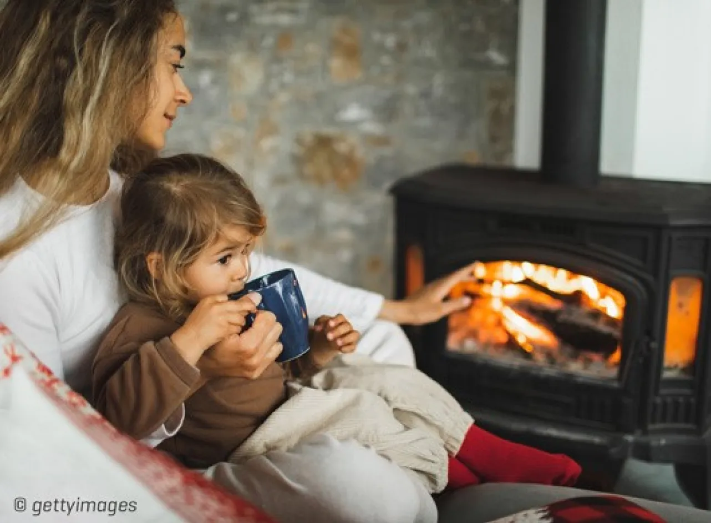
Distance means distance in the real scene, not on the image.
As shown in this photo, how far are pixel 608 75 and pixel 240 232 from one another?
4.23ft

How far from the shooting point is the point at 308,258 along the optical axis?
2947mm

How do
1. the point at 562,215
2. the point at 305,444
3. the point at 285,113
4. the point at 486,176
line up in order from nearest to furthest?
1. the point at 305,444
2. the point at 562,215
3. the point at 486,176
4. the point at 285,113

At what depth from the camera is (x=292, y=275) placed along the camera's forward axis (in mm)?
1248

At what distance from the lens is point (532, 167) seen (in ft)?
7.87

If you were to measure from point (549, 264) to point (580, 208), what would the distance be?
0.16 m

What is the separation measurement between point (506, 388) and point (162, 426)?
1.18m

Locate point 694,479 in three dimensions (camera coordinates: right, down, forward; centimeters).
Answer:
(78, 50, 203)

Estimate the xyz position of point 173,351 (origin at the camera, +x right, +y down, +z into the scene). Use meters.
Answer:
(-0.23, 0.11, 1.11)

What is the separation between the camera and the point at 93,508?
0.82 meters

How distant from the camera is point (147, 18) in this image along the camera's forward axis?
4.08 feet

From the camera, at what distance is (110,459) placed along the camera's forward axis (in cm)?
85

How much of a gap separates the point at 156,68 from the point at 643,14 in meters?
1.32

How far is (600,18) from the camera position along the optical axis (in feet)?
6.65

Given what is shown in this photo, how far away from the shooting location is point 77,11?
3.87 feet

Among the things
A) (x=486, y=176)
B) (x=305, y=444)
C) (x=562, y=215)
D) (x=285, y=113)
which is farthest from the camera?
(x=285, y=113)

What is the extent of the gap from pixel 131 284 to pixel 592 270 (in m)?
1.11

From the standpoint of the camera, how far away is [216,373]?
121 cm

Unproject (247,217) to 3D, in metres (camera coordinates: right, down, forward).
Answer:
(-0.16, -0.06, 1.28)

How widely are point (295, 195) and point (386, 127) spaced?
378mm

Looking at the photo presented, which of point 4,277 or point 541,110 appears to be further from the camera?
point 541,110

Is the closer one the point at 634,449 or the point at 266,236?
the point at 634,449

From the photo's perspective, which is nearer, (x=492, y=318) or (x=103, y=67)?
(x=103, y=67)
